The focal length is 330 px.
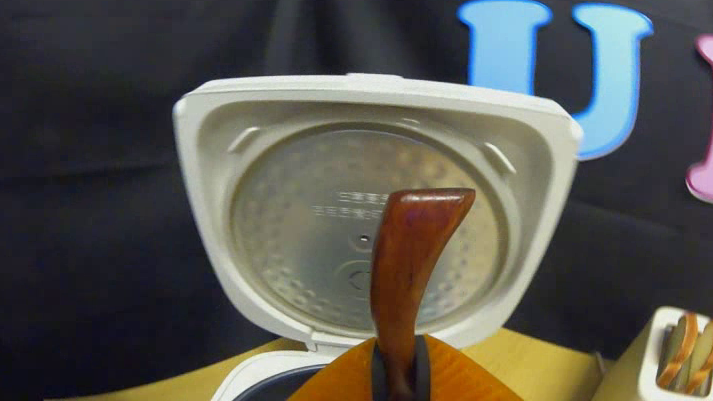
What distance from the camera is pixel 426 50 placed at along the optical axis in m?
0.49

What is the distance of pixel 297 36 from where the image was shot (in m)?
0.59

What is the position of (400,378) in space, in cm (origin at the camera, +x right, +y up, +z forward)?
(1.4, -7.5, 10.2)

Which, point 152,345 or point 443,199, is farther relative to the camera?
point 152,345

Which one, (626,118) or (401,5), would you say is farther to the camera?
(401,5)

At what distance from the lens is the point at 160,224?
2.456ft

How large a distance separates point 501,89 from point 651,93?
26.3 cm

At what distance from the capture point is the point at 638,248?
1.230ft

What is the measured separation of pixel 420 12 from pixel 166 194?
30.21 inches

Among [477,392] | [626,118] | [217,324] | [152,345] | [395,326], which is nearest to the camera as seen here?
[477,392]

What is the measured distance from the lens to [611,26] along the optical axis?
313 mm

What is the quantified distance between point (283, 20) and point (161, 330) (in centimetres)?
100.1

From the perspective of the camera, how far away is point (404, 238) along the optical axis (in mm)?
93

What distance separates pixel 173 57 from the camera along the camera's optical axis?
637mm

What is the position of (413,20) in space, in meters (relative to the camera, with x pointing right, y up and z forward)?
(0.092, 0.364, 0.482)

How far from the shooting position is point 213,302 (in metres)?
0.91

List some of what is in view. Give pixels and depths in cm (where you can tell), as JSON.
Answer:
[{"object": "lid", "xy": [316, 156]}, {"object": "handle", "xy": [407, 266], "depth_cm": 9.5}]

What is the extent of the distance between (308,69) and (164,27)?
1.406 ft
